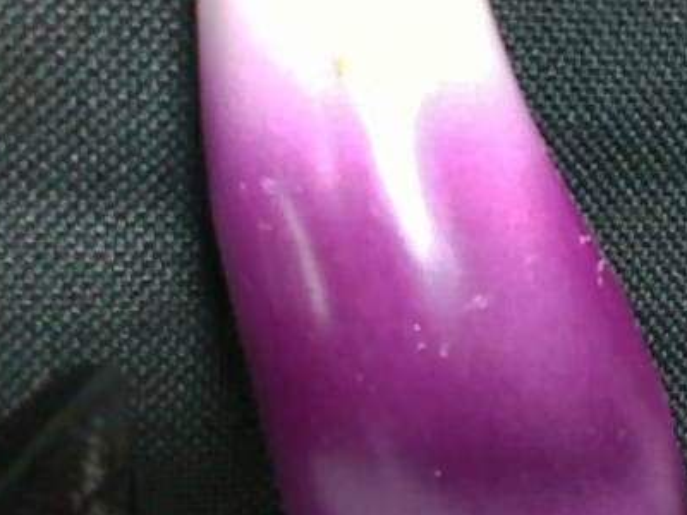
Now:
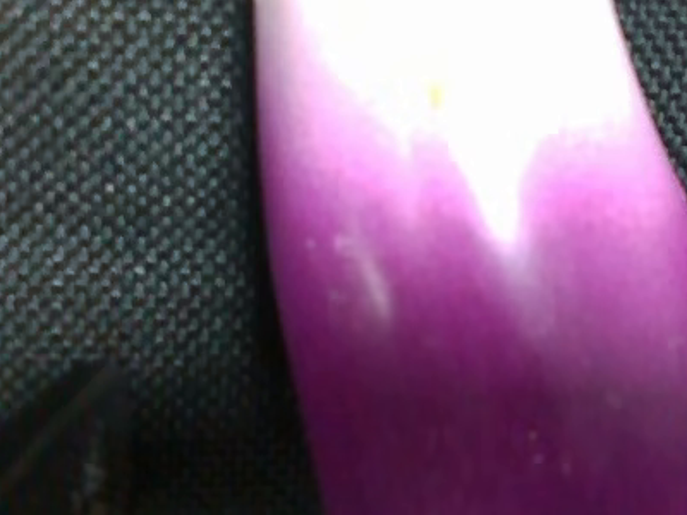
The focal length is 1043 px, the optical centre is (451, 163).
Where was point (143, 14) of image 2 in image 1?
[103, 10]
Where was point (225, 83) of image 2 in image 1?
[173, 67]
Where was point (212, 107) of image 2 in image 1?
[161, 87]
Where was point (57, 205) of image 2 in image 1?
[29, 172]
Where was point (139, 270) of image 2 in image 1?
[100, 228]
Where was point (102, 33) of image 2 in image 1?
[68, 26]
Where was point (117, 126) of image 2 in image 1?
[81, 104]
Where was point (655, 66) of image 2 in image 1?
[534, 53]
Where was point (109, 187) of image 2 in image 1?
[73, 157]
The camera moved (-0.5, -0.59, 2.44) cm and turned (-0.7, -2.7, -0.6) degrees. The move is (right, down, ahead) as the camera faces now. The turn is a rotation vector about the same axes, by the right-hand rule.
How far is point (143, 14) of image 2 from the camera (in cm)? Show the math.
Match in image 1: (103, 10)
Lens distortion: small
With the camera's turn undone = (103, 10) rotated by (0.7, 2.7, 0.6) degrees = (158, -4)
Disparity in y = -4 - 14 = -18 px
Pixels from centre = -4 - 163 = -167 px
Depth = (focal length × move down - pixels from centre × move ahead) / disparity = (1043 × (-0.59) - (-167) × 2.44) / (-18) = (-615.37 - (-407.48)) / (-18) = -207.89 / (-18) = 11.5 cm
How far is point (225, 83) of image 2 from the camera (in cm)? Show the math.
Match in image 1: (173, 67)
Lens distortion: small
With the camera's turn undone = (173, 67) rotated by (0.7, 2.7, 0.6) degrees = (226, 53)
Disparity in y = 53 - 83 = -30 px
Pixels from centre = 53 - 163 = -110 px
Depth = (focal length × move down - pixels from centre × move ahead) / disparity = (1043 × (-0.59) - (-110) × 2.44) / (-30) = (-615.37 - (-268.4)) / (-30) = -346.97 / (-30) = 11.6 cm
